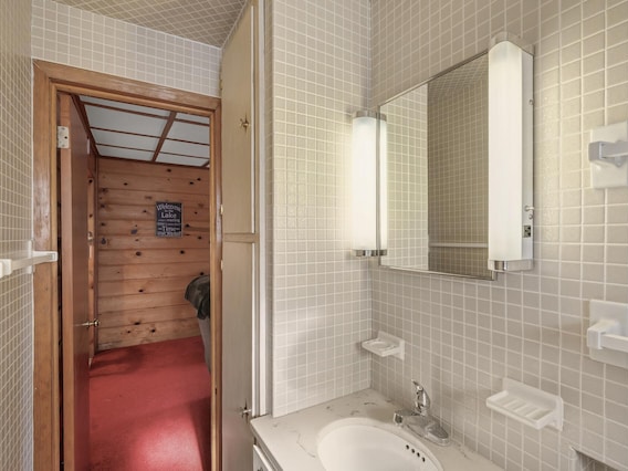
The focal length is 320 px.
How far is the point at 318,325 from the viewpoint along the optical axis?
1.18 metres

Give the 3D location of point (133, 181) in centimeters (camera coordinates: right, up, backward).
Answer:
(-231, 69, -405)

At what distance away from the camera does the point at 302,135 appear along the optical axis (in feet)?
3.73

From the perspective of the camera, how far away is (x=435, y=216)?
106 centimetres

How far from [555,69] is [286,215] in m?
0.82

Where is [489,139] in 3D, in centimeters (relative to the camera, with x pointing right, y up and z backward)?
(45, 24, -81)

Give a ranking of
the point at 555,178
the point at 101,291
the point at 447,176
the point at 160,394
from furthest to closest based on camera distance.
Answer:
1. the point at 101,291
2. the point at 160,394
3. the point at 447,176
4. the point at 555,178

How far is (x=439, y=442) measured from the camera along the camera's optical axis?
0.93 metres

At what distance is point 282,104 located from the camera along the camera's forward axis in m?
1.10

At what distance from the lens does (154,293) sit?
416 cm

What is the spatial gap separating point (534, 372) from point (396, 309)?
18.7 inches

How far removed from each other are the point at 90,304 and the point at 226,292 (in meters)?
2.98

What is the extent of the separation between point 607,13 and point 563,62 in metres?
0.10

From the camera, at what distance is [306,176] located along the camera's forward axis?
115 cm

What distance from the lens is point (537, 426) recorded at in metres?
0.68

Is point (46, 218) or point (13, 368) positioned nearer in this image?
point (13, 368)

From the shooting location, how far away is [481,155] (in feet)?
2.91

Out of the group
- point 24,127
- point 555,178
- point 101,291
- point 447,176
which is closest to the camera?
point 555,178

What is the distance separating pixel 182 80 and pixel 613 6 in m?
1.65

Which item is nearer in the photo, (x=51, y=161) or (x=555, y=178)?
(x=555, y=178)

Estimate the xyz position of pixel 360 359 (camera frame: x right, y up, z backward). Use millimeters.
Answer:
(190, -501, -1274)

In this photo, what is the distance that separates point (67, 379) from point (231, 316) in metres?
0.79

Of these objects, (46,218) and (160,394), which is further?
(160,394)
